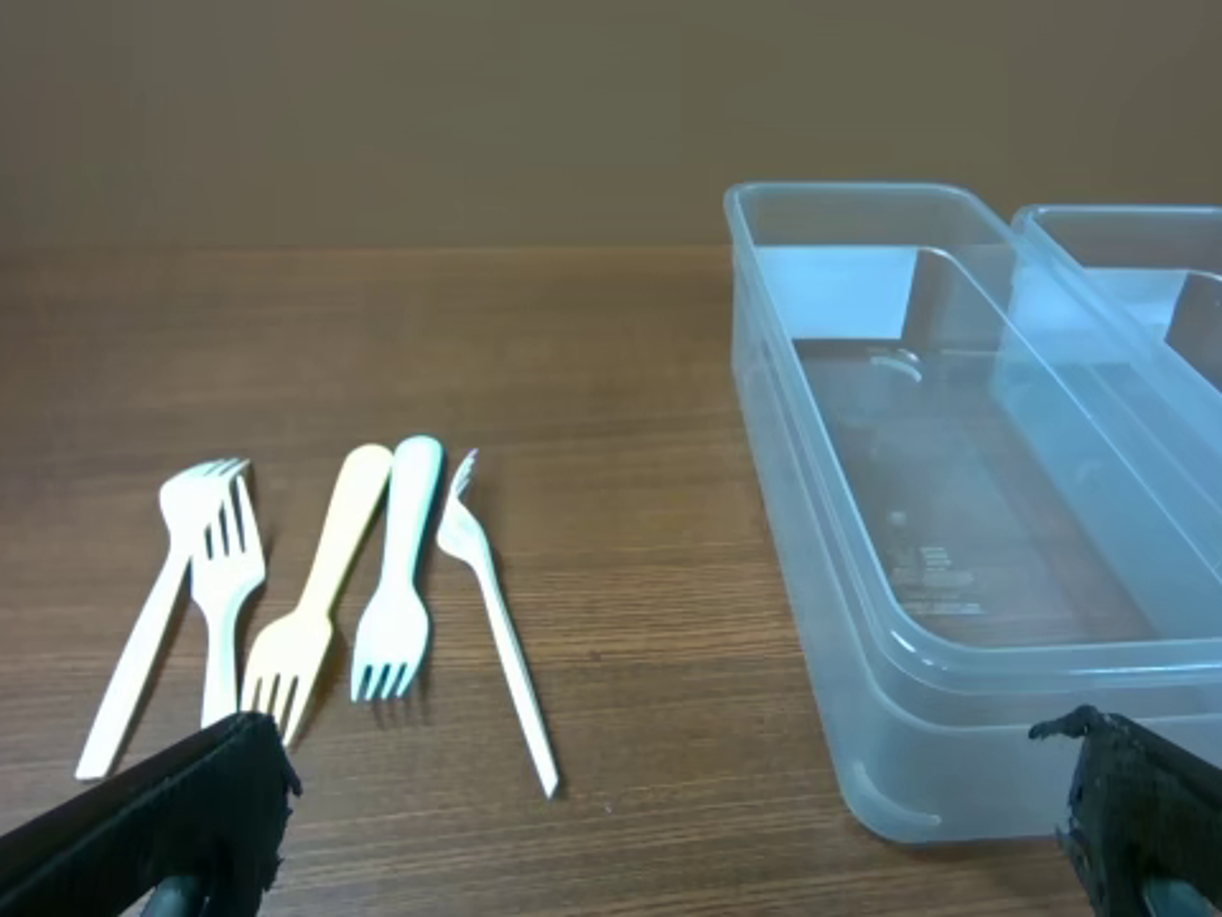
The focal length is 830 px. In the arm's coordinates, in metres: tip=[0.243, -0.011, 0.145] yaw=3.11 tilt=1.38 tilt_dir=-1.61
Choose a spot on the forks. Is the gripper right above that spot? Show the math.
Forks: pixel (304, 612)
Where the gripper would land: below the image
Offset right in the image ≈ -0.137 m
Offset up in the image ≈ 0.159 m
Image right, in the arm's axes = (cos(yaw), sin(yaw)) = (cos(3.11), sin(3.11)) = (-1.000, 0.032)
Image up, in the arm's axes = (-sin(yaw), cos(yaw)) = (-0.032, -1.000)
Move = offset right · image right + offset up · image up = -0.137 · (-1.000, 0.032) + 0.159 · (-0.032, -1.000) = (0.132, -0.163) m
New position = tip + move = (0.243, -0.011) + (0.132, -0.163) = (0.375, -0.174) m
Distance to move = √(0.132² + (-0.163)²) = 0.210 m
Lined up (within 0.02 m)? 0.210 ≥ 0.02, so no
